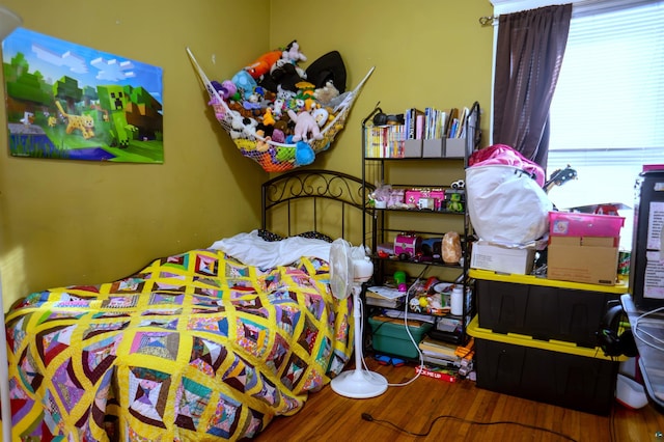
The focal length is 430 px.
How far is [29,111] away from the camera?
2.04 metres

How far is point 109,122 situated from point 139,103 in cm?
24

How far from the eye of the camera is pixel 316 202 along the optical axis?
3398 millimetres

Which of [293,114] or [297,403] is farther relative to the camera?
[293,114]

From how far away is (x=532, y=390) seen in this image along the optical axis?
2.25 meters

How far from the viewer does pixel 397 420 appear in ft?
6.79

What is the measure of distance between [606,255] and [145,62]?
2705 mm

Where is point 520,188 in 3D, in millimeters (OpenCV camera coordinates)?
(920, -160, 2094)

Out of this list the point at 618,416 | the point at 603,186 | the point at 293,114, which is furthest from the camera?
the point at 293,114

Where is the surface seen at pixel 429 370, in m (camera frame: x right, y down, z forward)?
(0.57, 0.89, 2.53)

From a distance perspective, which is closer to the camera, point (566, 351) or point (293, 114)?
point (566, 351)

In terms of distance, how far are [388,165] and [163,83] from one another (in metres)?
1.58

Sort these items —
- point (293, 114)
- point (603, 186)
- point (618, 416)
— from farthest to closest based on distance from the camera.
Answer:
point (293, 114) > point (603, 186) > point (618, 416)

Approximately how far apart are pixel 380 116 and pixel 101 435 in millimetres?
2177

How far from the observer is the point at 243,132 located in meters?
2.87

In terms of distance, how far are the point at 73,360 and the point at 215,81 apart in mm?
2029

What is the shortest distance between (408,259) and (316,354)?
80 cm

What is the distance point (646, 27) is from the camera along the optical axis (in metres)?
2.30

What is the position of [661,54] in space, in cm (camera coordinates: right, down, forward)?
(175, -88, 228)

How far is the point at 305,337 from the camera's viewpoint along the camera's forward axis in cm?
223

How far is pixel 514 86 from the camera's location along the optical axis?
2535 millimetres

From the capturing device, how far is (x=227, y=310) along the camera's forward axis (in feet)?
6.59

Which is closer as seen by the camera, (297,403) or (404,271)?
(297,403)
